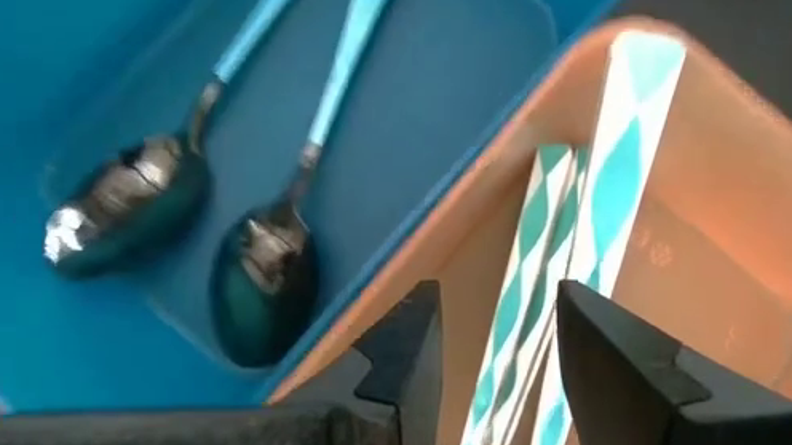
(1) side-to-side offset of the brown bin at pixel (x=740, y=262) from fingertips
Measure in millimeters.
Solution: 86 mm to the right
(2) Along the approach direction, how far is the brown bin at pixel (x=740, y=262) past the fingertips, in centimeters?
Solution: 6.2 cm
